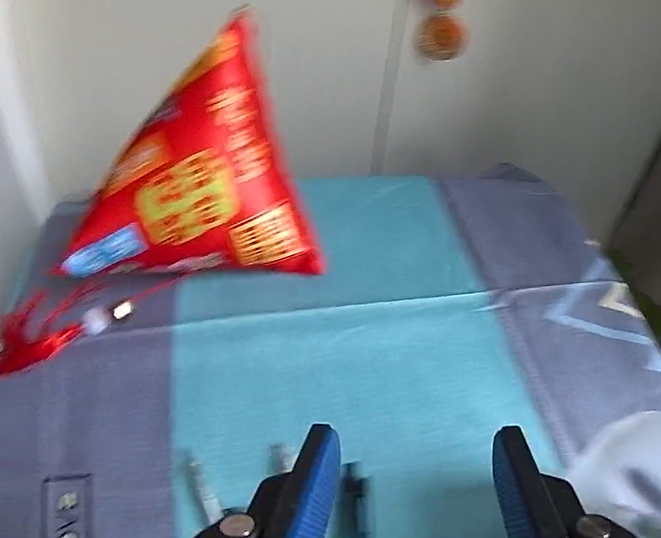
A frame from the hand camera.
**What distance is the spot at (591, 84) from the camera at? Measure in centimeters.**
61.5 centimeters

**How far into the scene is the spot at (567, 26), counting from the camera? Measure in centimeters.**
54.4 centimeters

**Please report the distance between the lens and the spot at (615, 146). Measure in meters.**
0.706 meters

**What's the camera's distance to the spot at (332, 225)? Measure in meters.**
0.425 meters

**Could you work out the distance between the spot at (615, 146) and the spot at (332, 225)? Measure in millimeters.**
607 millimeters

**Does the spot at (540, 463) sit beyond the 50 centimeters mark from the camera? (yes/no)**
No

